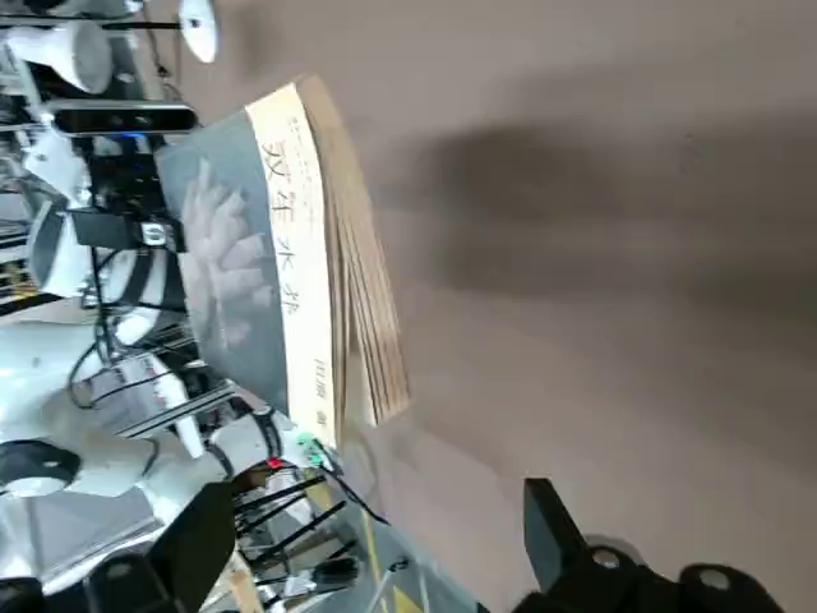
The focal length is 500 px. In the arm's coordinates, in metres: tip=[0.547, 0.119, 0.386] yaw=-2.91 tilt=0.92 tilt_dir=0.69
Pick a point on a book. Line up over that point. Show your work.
Book: pixel (282, 256)
Going straight down, the gripper lands at: (779, 227)
Gap right in the image ~ -0.154 m
Gap up in the image ~ 0.020 m (measured parallel to the ground, though from here the point appears below the landing spot)
Image right, in the arm's axes = (cos(yaw), sin(yaw)) = (cos(-2.91), sin(-2.91)) = (-0.973, -0.230)
Image up, in the arm's axes = (-sin(yaw), cos(yaw)) = (0.230, -0.973)
Move = gap right * image right + gap up * image up = -0.154 * (-0.973, -0.230) + 0.020 * (0.230, -0.973) = (0.154, 0.016) m
Target = tip + move = (0.547, 0.119) + (0.154, 0.016) = (0.701, 0.135) m
Distance to move = sqrt(0.154**2 + 0.016**2) = 0.155 m
Lined up already (within 0.02 m)? 0.155 >= 0.02, so no
